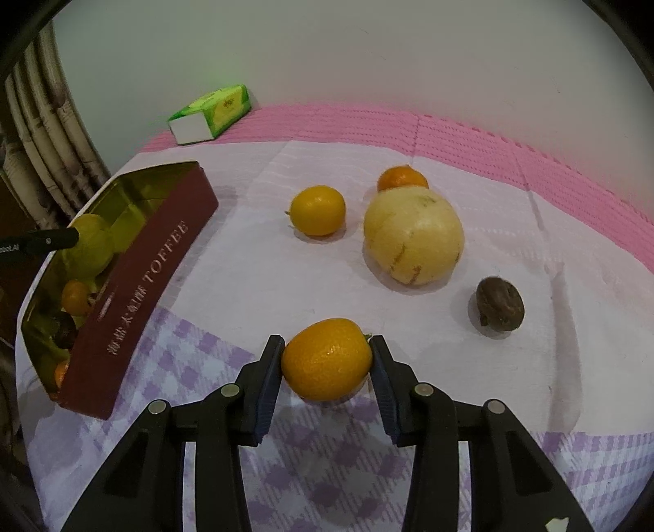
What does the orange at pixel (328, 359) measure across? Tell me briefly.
I'd estimate 4 centimetres.
